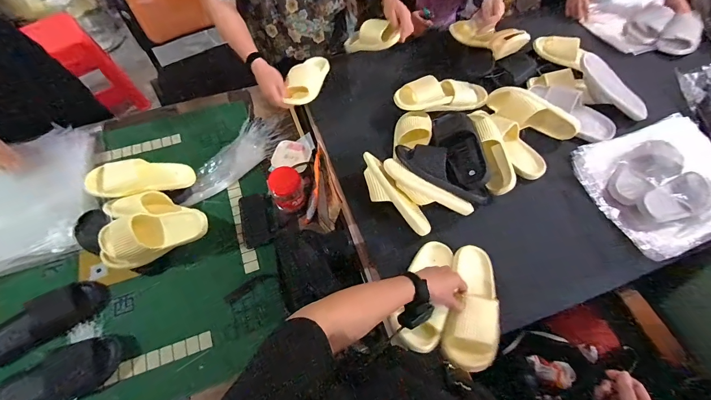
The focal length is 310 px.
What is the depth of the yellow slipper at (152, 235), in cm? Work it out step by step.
Edge pixels: (99, 249), (208, 223)
Physical size parallel to the image plane ≈ 27.6 cm
Apparent size = √((208 - 99)² + (249 - 223)²) = 112 px
Distance = focal length · physical size / apparent size = 310 · 27.6 / 112 = 76.4 cm
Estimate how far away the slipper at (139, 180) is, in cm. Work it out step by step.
Edge pixels: (83, 184), (192, 169)
Physical size parallel to the image plane ≈ 30.6 cm
Apparent size = √((192 - 83)² + (184 - 169)²) = 110 px
Distance = focal length · physical size / apparent size = 310 · 30.6 / 110 = 86.2 cm
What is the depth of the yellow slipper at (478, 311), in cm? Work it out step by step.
Edge pixels: (483, 250), (464, 370)
Physical size parallel to the image plane ≈ 25.7 cm
Apparent size = √((483 - 464)² + (370 - 250)²) = 121 px
Distance = focal length · physical size / apparent size = 310 · 25.7 / 121 = 65.8 cm
